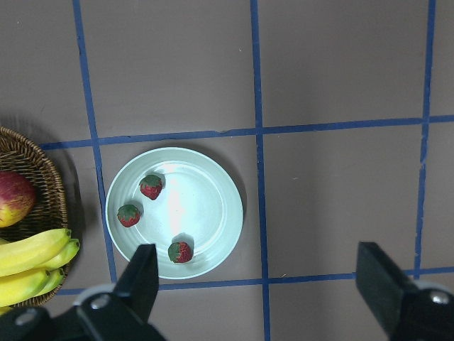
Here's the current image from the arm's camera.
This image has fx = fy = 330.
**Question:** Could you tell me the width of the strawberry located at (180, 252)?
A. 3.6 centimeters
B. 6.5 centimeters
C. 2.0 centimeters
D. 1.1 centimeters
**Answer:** A. 3.6 centimeters

